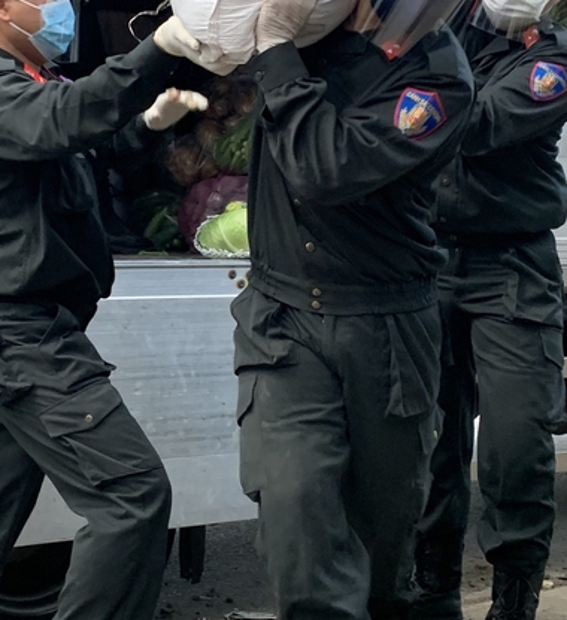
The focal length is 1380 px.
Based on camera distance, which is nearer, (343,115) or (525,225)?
(343,115)

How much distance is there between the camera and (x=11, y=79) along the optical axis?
314 cm

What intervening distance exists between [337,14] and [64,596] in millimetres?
1438

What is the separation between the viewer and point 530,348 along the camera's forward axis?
152 inches

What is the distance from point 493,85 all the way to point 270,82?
121cm

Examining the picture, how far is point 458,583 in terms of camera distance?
4.32 meters

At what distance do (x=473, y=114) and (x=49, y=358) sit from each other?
1.28m

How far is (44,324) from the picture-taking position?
3.28 metres

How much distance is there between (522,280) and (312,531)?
138 centimetres

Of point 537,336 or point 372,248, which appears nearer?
point 372,248

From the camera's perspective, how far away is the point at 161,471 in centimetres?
321

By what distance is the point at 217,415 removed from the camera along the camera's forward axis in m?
4.16

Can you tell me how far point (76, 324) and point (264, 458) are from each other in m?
0.77

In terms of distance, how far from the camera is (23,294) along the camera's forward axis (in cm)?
327

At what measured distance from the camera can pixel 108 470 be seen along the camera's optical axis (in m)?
3.14

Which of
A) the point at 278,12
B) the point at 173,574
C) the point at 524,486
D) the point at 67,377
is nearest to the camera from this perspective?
the point at 278,12

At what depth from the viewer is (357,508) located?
2973mm

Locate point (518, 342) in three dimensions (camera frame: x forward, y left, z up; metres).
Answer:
(3.86, -0.65, -0.09)

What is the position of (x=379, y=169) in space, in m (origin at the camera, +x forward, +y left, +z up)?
(2.67, -0.18, 0.27)

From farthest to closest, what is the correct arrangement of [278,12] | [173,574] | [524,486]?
[173,574] > [524,486] > [278,12]

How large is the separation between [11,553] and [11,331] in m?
0.88

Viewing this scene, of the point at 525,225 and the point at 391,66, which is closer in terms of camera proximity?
the point at 391,66

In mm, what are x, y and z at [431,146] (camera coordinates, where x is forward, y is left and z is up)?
(2744, -293, 323)
